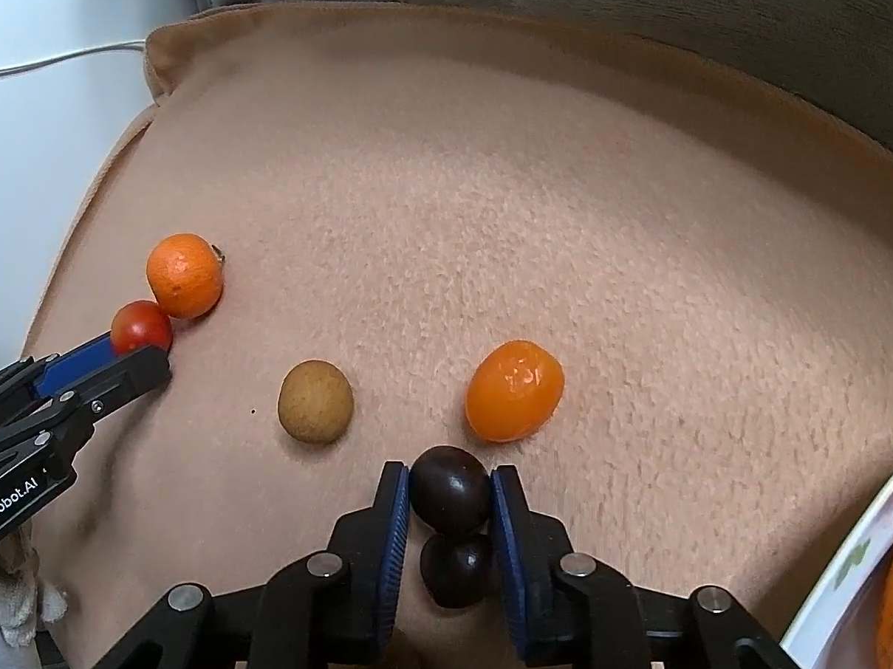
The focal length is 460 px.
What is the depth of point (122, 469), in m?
0.181
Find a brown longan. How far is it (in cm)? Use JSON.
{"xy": [316, 403], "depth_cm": 13.4}
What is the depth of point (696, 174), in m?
0.125
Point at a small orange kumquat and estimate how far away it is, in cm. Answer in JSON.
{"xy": [515, 390], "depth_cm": 11.5}
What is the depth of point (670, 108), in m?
0.130
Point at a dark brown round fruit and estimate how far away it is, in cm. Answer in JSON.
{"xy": [450, 492], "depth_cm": 11.3}
